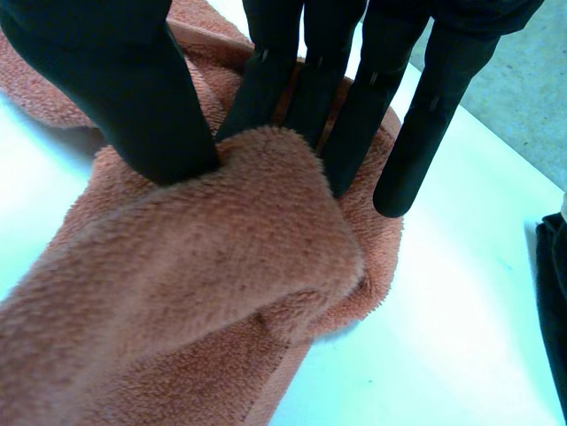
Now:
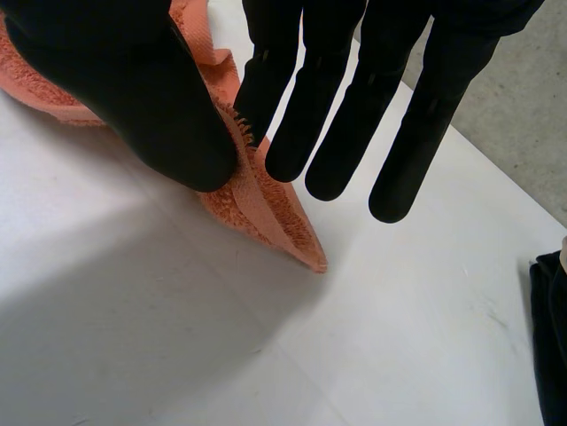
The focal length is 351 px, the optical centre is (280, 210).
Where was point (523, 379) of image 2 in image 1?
[526, 309]
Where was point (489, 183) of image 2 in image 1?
[498, 157]
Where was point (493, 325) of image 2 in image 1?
[500, 266]
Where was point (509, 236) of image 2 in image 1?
[517, 201]
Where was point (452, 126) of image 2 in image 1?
[461, 107]
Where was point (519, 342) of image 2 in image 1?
[524, 282]
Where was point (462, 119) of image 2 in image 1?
[472, 100]
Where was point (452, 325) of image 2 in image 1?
[463, 262]
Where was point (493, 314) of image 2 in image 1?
[500, 259]
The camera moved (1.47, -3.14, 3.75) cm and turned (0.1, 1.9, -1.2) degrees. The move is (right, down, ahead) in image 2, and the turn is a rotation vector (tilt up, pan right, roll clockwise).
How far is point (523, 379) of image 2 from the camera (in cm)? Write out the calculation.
In image 1: (526, 309)
Lens distortion: small
With the camera's turn undone = (526, 309) rotated by (-0.1, -1.9, 1.2) degrees = (507, 312)
Shift in y = 312 - 379 = -67 px
Pixels from centre = 312 - 210 = 102 px
Depth = (focal length * move down - pixels from centre * move ahead) / shift = (351 * (-3.14) - 102 * 3.75) / (-67) = (-1102.14 - 382.5) / (-67) = -1484.64 / (-67) = 22.2 cm
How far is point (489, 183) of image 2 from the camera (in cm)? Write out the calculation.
In image 1: (498, 157)
Lens distortion: small
With the camera's turn undone = (498, 157) rotated by (-0.1, -1.9, 1.2) degrees = (483, 163)
Shift in y = 163 - 183 = -20 px
Pixels from centre = 163 - 210 = -47 px
Depth = (focal length * move down - pixels from centre * move ahead) / shift = (351 * (-3.14) - (-47) * 3.75) / (-20) = (-1102.14 - (-176.25)) / (-20) = -925.89 / (-20) = 46.3 cm
